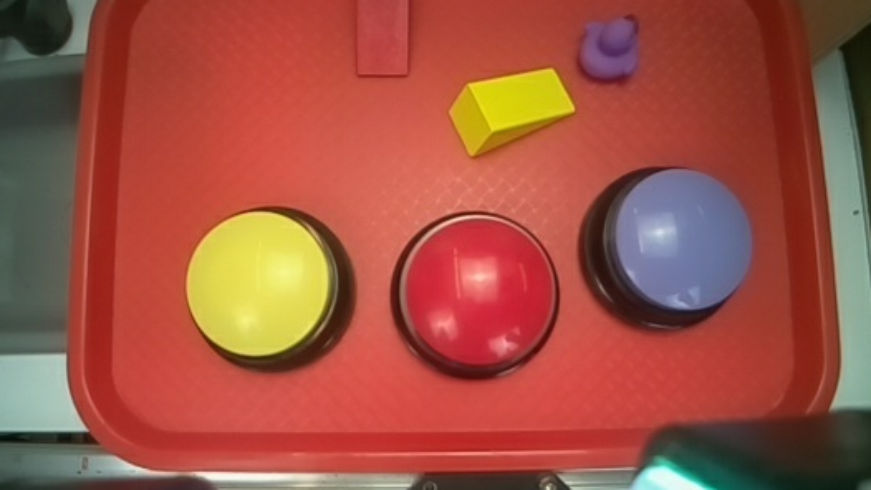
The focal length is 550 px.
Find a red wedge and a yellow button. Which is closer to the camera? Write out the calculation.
Red wedge: at (384, 17), depth ≈ 29.9 cm
Yellow button: at (265, 287), depth ≈ 25.7 cm
Compare the depths: 25.7 < 29.9
Closer to the camera: yellow button
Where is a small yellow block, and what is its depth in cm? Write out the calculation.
Location: (514, 108)
Edges: (456, 127), (560, 81)
Apparent span = √((560 − 456)² + (127 − 81)²) = 114 px
True span ≈ 6.4 cm
Distance = focal length × true span / apparent span = 550 × 6.4 / 114 = 30.9 cm
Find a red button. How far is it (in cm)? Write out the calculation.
Location: (476, 293)
Edges: (476, 214), (476, 378)
Apparent span = 378 − 214 = 164 px
True span ≈ 8.1 cm
Distance = focal length × true span / apparent span = 550 × 8.1 / 164 = 27.2 cm
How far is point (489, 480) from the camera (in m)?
0.27
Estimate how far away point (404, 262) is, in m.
0.27
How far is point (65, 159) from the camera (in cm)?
30.0
